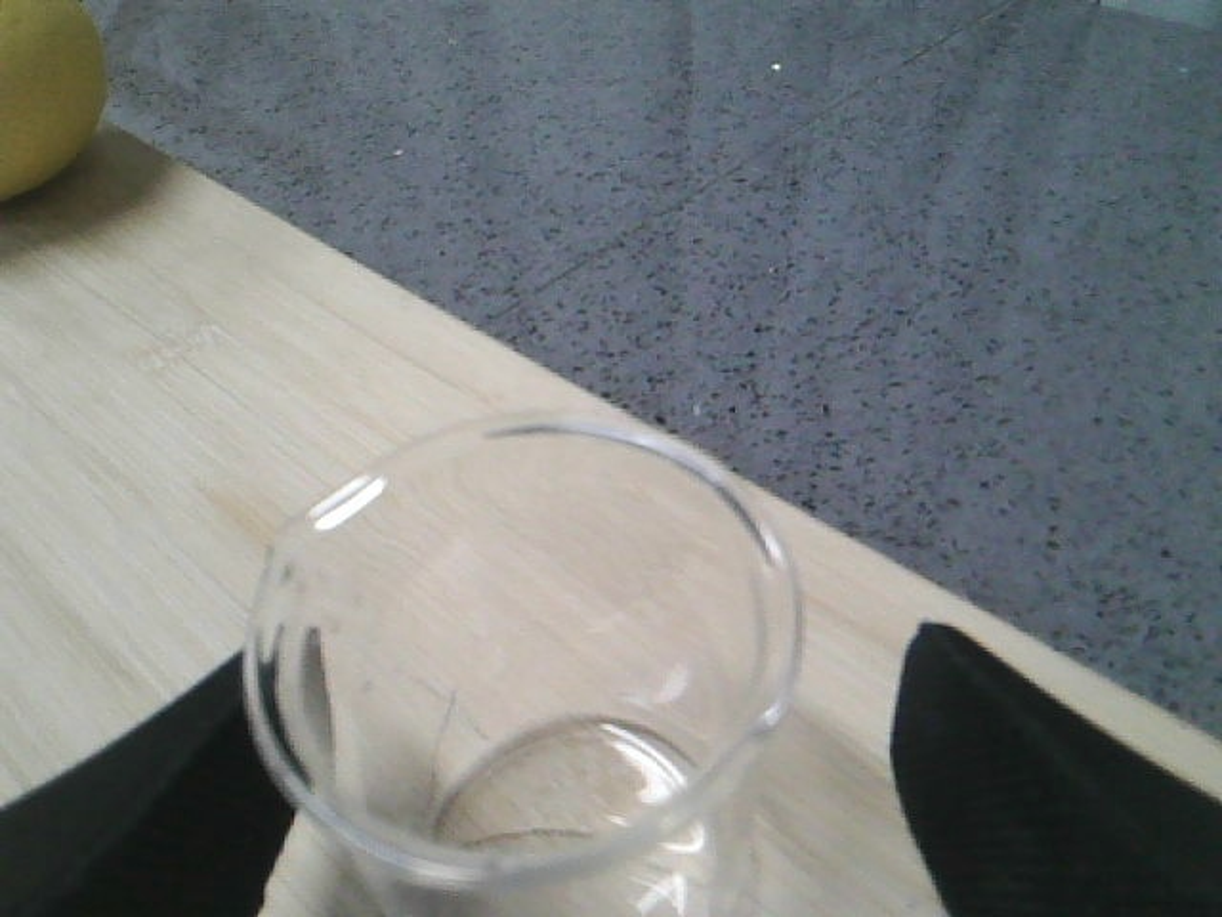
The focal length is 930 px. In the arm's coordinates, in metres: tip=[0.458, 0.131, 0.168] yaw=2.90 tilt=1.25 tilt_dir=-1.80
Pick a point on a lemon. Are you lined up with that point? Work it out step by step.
Lemon: pixel (52, 71)
Spot straight below the gripper: (630, 789)
Gap right in the picture: about -0.136 m
Gap up in the picture: about 0.170 m
Picture right, in the arm's axes = (cos(yaw), sin(yaw)) = (cos(2.90), sin(2.90)) = (-0.971, 0.239)
Picture up, in the arm's axes = (-sin(yaw), cos(yaw)) = (-0.239, -0.971)
Move = gap right * picture right + gap up * picture up = -0.136 * (-0.971, 0.239) + 0.170 * (-0.239, -0.971) = (0.091, -0.198) m
Goal = tip + move = (0.458, 0.131) + (0.091, -0.198) = (0.549, -0.067) m
Distance to move = sqrt(0.091^2 + (-0.198)^2) = 0.218 m
Lined up (within 0.02 m)? 0.218 >= 0.02, so no
